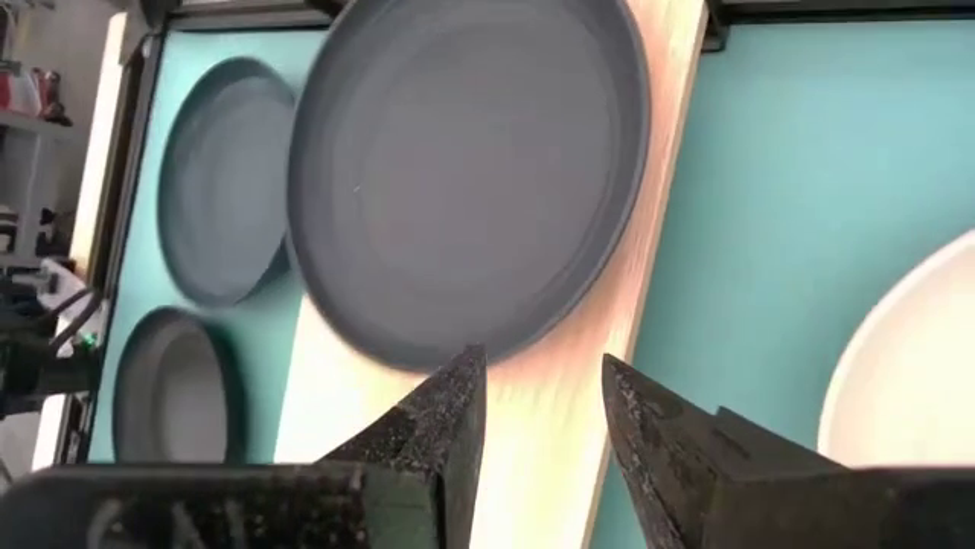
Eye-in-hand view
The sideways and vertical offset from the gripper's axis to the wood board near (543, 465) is 1.3 centimeters right and 9.6 centimeters down.
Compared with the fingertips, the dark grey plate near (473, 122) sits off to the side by 1.9 centimeters left.
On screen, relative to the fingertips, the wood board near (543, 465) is lower.
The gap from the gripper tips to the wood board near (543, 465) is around 12.3 centimeters.
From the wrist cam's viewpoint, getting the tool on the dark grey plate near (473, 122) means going up.
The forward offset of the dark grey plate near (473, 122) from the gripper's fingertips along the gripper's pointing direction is 15.9 centimeters.
